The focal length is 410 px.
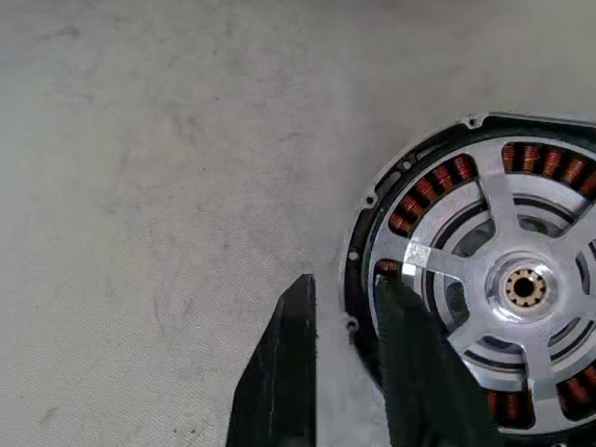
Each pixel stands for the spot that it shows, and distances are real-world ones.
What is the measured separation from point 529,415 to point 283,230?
0.095 metres

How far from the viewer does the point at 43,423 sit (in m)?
0.146

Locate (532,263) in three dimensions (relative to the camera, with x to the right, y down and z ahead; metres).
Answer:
(0.062, 0.010, 0.107)

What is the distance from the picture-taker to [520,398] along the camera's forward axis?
0.107m

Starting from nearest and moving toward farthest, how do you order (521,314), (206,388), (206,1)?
1. (521,314)
2. (206,388)
3. (206,1)

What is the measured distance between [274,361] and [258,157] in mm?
110

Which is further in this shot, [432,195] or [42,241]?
[42,241]

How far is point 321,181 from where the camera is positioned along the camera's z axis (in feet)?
0.522

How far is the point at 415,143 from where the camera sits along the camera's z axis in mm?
116

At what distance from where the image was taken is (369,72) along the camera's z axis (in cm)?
16.9

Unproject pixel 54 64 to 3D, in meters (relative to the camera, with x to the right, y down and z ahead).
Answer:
(-0.114, -0.075, 0.192)

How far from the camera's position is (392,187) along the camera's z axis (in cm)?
11.7

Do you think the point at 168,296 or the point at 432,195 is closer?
the point at 432,195

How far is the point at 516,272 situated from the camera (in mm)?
108

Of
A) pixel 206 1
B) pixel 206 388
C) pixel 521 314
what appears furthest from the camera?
pixel 206 1

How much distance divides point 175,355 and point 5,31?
182mm

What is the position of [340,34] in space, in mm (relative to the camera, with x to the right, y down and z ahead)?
(18, -81, 176)

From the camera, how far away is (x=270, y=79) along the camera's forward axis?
0.175 m

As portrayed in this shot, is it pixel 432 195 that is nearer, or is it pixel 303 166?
pixel 432 195

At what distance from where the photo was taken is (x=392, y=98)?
0.541 feet

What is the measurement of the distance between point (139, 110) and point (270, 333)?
0.460 ft

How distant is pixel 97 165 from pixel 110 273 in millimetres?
48

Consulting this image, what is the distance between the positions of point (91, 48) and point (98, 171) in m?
0.065
